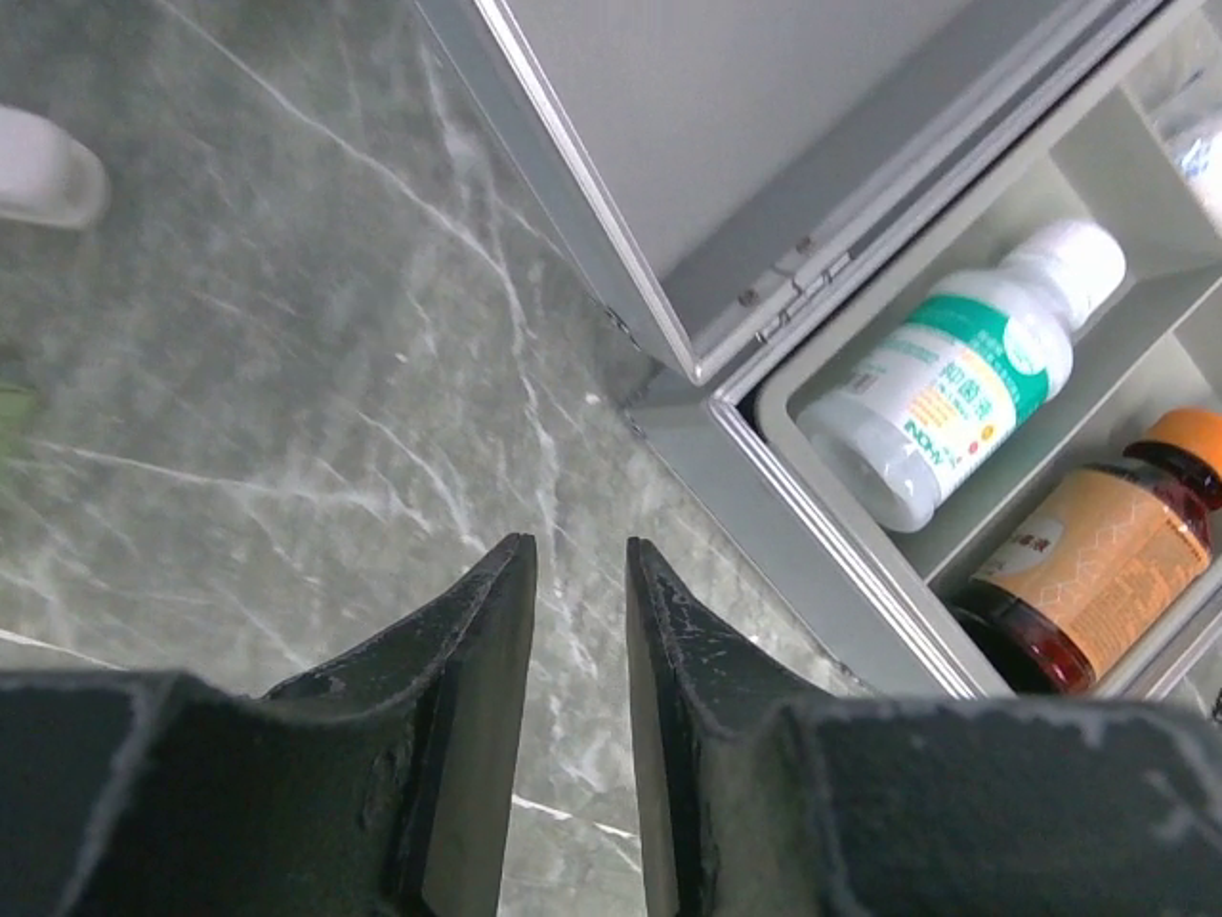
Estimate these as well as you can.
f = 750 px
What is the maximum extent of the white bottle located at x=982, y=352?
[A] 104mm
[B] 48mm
[A]
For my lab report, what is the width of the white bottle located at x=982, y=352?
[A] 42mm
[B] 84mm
[A]
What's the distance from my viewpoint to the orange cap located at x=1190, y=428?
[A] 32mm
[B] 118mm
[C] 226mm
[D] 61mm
[C]
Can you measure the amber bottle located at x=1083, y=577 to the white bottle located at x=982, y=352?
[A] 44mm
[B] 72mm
[B]
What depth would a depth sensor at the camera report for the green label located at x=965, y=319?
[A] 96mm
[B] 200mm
[B]
